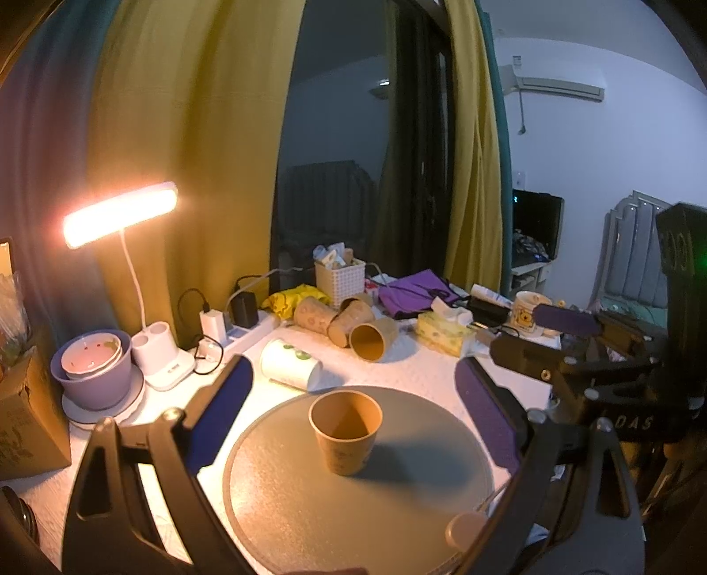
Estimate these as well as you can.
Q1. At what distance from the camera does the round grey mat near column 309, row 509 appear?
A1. about 8.0 in

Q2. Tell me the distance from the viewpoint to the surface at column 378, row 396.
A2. about 14.9 in

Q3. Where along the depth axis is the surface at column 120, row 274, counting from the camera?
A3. about 12.2 in

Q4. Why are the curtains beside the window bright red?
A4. The curtains aren't red; they are yellow and teal.

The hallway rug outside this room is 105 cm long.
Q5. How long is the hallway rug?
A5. The hallway rug is 105 cm long.

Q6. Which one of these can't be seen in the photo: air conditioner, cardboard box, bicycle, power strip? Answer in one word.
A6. Bicycle

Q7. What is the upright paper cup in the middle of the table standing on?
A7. It is standing on a round grey board on the table.

